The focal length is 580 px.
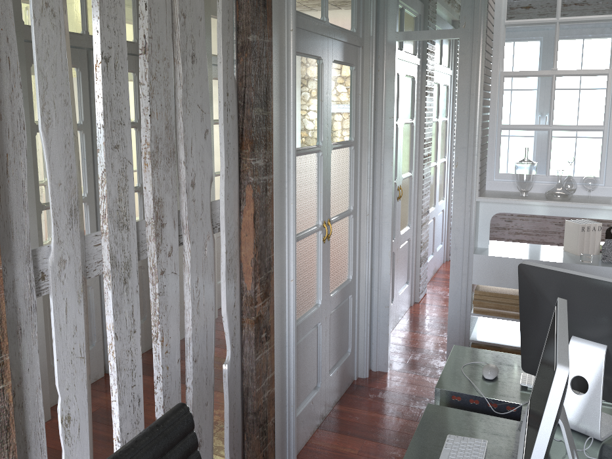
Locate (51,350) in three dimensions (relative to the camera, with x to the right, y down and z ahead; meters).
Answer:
(-1.48, 0.71, 3.43)

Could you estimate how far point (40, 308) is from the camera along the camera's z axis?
318cm

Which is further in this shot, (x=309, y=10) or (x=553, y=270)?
(x=309, y=10)

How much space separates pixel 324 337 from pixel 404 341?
4.51 feet

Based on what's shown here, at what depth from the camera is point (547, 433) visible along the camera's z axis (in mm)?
1206

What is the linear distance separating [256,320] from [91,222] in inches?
68.4

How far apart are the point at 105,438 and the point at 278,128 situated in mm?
1947

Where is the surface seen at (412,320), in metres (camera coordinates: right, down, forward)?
(0.88, 0.75, 4.86)

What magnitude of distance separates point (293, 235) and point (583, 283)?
1.19 m

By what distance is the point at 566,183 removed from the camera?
135 inches

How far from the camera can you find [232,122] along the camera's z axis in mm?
2119

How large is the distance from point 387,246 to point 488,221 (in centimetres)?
64

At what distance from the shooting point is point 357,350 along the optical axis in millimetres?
3769

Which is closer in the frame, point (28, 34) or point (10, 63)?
point (10, 63)

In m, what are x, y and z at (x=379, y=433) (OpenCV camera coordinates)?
(0.39, 1.09, 3.19)

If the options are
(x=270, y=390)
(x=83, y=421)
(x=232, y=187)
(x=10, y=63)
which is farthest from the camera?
(x=270, y=390)

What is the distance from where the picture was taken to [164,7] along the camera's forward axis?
1702mm

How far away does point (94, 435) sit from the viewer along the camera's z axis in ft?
10.4

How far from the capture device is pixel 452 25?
11.1 feet

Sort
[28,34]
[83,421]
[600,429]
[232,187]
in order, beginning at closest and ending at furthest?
1. [83,421]
2. [600,429]
3. [232,187]
4. [28,34]

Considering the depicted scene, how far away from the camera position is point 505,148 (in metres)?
3.68

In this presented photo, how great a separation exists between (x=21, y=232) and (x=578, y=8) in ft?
10.9

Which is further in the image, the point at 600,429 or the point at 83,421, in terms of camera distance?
the point at 600,429
